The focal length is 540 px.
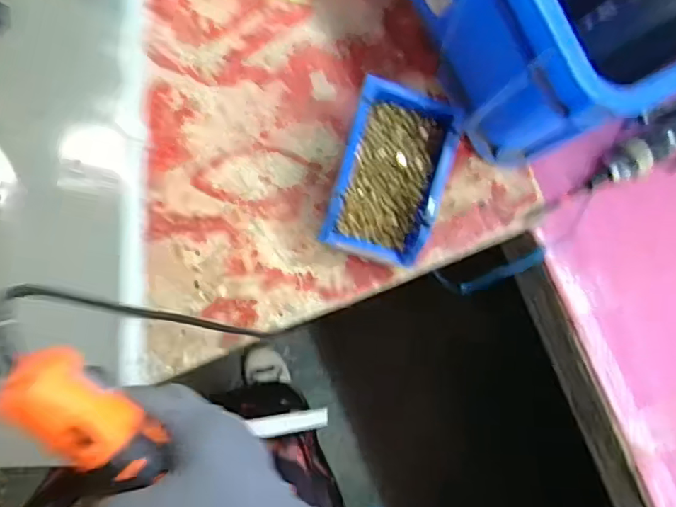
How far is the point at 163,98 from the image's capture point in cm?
55.9

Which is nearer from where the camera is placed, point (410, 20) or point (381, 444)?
point (410, 20)

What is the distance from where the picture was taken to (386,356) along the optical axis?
55.50 inches

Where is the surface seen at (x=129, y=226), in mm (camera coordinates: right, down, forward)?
(-149, -19, 386)

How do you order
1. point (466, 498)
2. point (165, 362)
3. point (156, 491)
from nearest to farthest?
point (156, 491) → point (165, 362) → point (466, 498)

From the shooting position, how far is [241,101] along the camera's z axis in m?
0.568

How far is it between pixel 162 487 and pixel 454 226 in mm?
390

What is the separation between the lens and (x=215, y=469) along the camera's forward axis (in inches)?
12.30

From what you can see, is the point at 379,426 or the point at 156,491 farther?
the point at 379,426

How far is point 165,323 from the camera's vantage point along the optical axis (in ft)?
1.750

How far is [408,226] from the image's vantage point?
0.536 m

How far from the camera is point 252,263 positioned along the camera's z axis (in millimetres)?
560

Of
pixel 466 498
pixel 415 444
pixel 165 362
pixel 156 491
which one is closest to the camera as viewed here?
pixel 156 491

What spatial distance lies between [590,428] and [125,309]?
576 mm

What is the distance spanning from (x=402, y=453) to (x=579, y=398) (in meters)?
0.817

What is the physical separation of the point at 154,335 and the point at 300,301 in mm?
148

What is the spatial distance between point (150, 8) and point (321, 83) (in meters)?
0.194

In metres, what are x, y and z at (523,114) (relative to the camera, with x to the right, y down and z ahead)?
(0.169, -0.127, 0.495)

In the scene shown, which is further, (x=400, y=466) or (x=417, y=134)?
(x=400, y=466)

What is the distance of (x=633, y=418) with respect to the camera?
24.31 inches

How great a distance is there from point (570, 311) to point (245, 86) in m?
0.433

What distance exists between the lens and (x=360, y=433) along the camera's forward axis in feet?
4.879

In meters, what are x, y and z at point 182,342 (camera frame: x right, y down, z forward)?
(-0.155, 0.089, 0.539)
